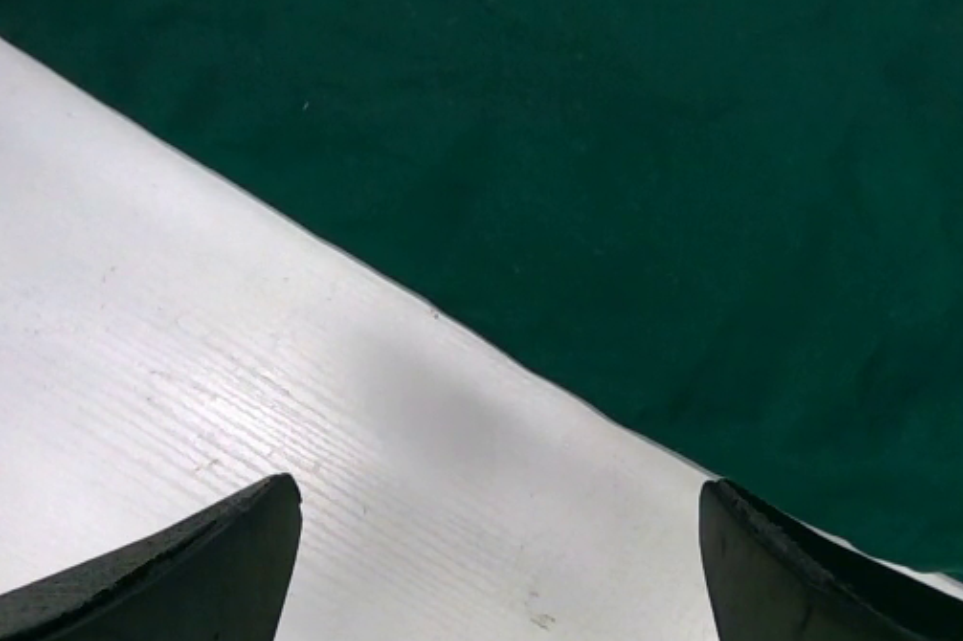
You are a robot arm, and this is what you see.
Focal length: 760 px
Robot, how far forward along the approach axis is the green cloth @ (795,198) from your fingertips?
about 16 cm

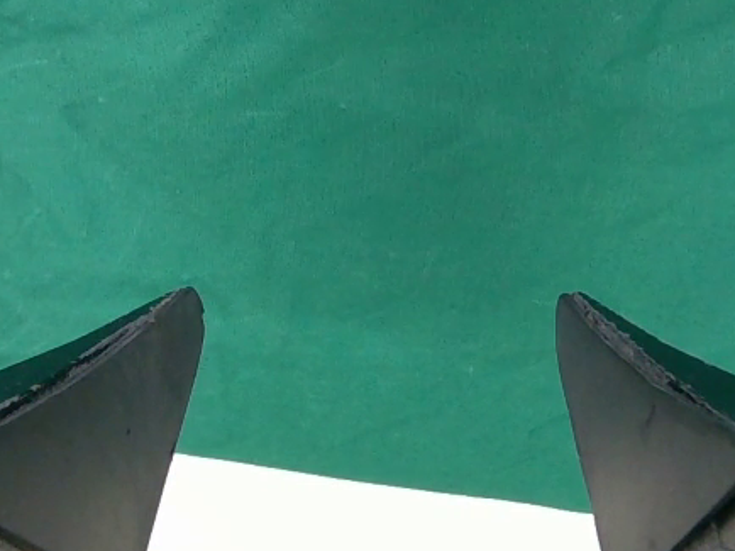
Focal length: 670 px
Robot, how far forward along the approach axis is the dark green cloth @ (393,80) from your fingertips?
about 12 cm

